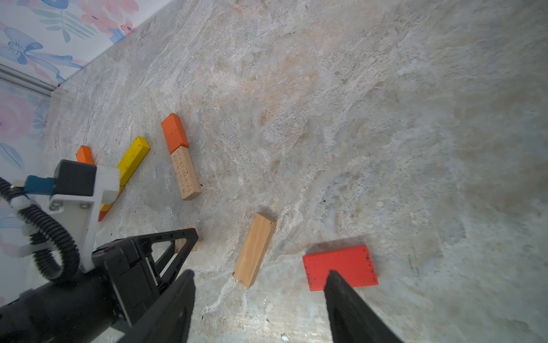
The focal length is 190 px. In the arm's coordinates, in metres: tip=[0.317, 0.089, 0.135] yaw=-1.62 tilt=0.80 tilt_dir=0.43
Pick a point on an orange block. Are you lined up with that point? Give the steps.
Orange block: at (175, 133)
Spot straight below the gripper: (313, 247)
Offset right in the picture ≈ -0.202 m
Offset up in the picture ≈ 0.149 m
Picture right, in the arm's axes = (cos(yaw), sin(yaw)) = (cos(-1.62), sin(-1.62)) = (-0.049, -0.999)
Picture up, in the arm's axes = (-sin(yaw), cos(yaw)) = (0.999, -0.049)
Move = offset right × picture right + offset up × picture up = -0.202 × (-0.049, -0.999) + 0.149 × (0.999, -0.049) = (0.159, 0.194) m
Goal = tip + move = (0.317, 0.089) + (0.159, 0.194) = (0.476, 0.283) m
Distance to move = √(0.159² + 0.194²) = 0.251 m
Lined up (within 0.02 m)? 0.251 ≥ 0.02, so no
